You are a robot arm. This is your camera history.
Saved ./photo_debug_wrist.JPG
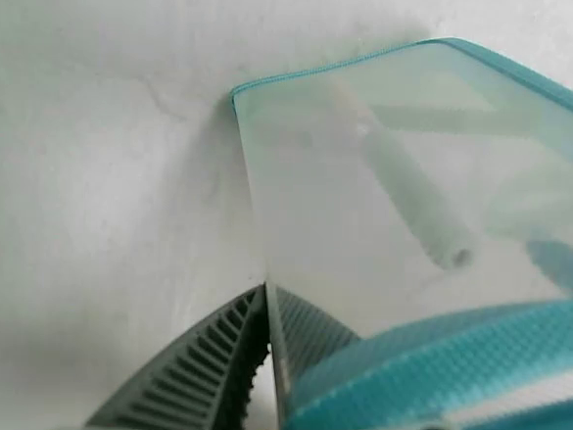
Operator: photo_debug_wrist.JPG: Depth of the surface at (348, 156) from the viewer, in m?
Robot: 0.219 meters.
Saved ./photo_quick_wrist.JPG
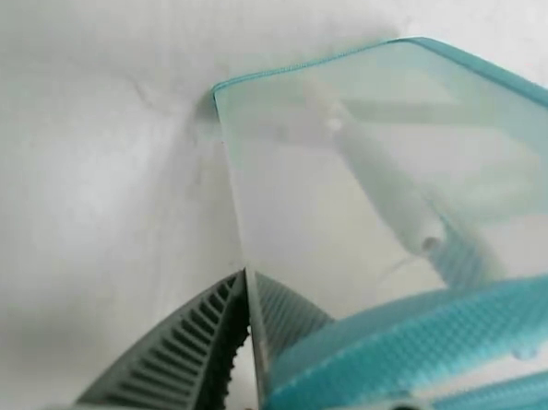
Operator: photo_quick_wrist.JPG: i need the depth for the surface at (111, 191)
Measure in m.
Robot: 0.256 meters.
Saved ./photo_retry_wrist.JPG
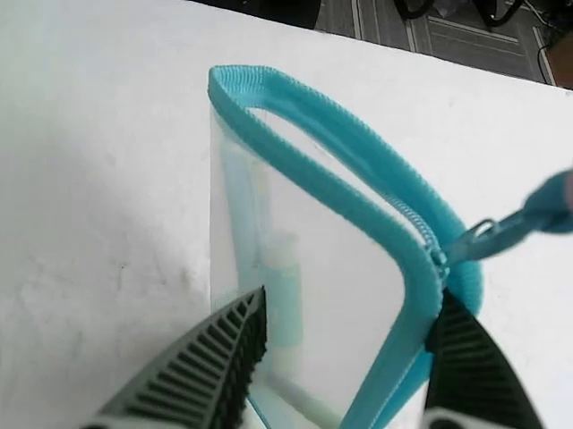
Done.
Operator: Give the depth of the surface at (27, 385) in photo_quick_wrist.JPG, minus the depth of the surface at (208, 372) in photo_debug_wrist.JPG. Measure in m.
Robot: 0.190 meters.
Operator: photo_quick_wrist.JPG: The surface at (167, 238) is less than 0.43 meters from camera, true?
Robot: Yes.
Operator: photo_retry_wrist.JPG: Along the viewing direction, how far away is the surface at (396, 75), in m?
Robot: 0.434 meters.
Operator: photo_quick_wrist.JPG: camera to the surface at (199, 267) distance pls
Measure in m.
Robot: 0.266 meters.
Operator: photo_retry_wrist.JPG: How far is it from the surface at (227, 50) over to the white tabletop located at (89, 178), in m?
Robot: 0.181 meters.
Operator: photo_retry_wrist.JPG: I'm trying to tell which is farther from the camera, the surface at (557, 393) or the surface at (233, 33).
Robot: The surface at (233, 33).
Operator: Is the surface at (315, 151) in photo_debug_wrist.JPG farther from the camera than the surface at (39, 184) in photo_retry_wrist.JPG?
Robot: No.
